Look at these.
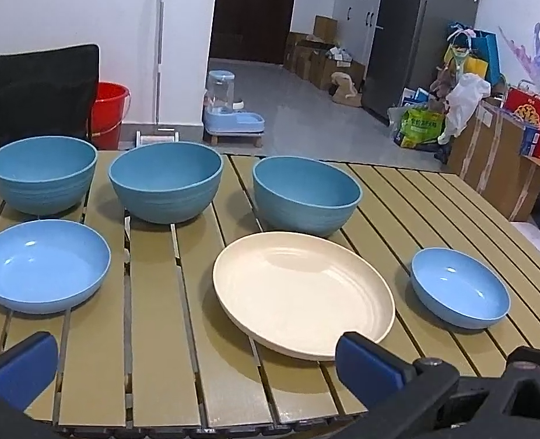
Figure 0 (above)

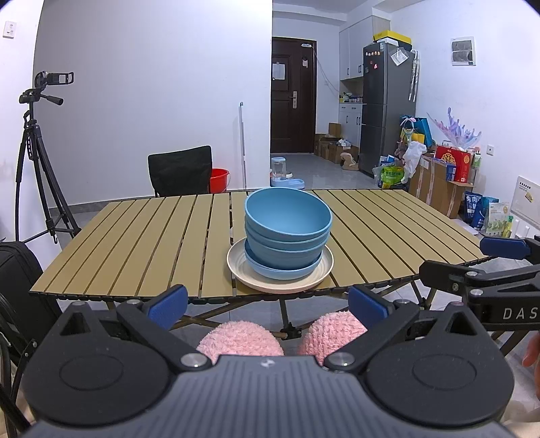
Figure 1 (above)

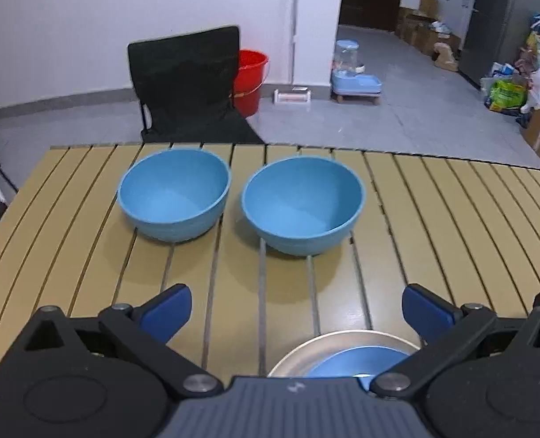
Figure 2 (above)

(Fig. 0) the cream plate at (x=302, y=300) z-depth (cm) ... 46
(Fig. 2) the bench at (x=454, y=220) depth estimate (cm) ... 46
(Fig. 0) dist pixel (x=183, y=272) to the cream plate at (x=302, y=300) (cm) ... 13
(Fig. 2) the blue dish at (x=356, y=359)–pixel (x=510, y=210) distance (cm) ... 43
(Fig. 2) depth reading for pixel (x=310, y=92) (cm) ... 174
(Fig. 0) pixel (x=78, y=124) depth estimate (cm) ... 114
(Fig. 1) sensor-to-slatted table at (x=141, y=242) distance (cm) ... 55
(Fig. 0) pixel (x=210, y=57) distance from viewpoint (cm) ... 399
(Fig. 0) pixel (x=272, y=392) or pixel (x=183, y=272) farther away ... pixel (x=183, y=272)
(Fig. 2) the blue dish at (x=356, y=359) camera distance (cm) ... 28
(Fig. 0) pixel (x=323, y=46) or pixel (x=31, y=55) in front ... pixel (x=31, y=55)
